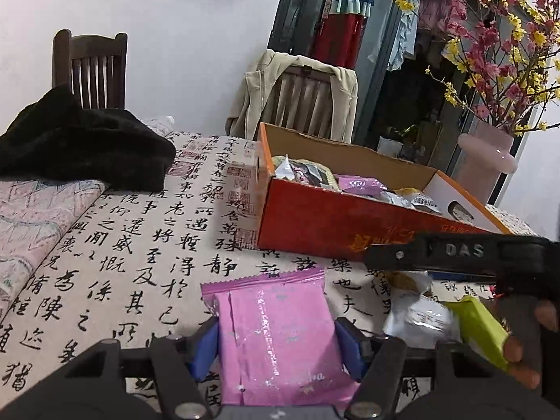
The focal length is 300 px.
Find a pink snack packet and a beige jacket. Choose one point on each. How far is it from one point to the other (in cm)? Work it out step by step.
Pink snack packet: pixel (278, 343), depth: about 13.2 cm
Beige jacket: pixel (258, 82), depth: about 112.3 cm
Offset across the image: about 75.3 cm
Depth offset = 112.3 - 13.2 = 99.1 cm
Distance = sqrt(offset across the image^2 + depth offset^2) = sqrt(75.3^2 + 99.1^2) = 124.5 cm
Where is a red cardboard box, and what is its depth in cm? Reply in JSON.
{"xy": [305, 220], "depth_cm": 25.8}
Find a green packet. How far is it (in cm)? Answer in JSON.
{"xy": [481, 330], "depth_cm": 21.3}
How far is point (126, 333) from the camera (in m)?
0.17
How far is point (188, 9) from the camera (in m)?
1.22
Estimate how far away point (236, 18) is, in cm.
134.8
